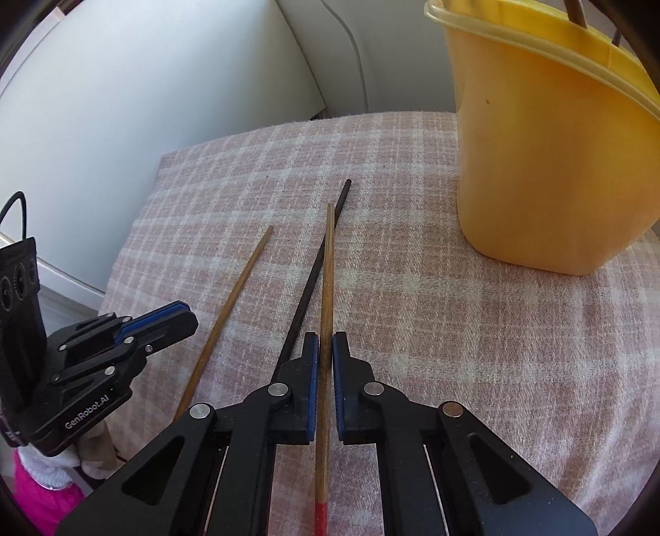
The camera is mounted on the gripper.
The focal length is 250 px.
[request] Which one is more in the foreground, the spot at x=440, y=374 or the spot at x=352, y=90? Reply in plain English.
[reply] It looks like the spot at x=440, y=374 is nearer.
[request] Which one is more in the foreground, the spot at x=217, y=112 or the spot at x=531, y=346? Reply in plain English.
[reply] It looks like the spot at x=531, y=346 is nearer.
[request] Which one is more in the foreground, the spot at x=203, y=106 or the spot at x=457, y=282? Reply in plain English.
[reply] It looks like the spot at x=457, y=282 is nearer.
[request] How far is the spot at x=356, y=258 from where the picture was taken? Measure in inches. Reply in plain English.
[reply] 6.4 in or so.
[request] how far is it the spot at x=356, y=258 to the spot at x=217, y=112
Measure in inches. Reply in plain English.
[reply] They're about 15.1 in apart.
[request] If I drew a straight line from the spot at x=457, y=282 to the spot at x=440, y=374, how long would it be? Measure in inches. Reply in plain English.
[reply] Around 2.1 in, point to point.
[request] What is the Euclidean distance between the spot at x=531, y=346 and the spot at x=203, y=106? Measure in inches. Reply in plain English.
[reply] ~19.7 in
